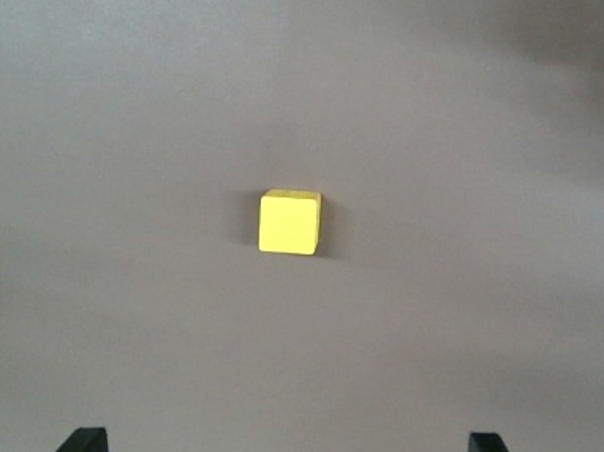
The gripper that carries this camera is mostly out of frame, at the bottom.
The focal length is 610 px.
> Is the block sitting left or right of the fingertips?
Left
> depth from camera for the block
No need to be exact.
~54 cm
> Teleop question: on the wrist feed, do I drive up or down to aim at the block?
Up
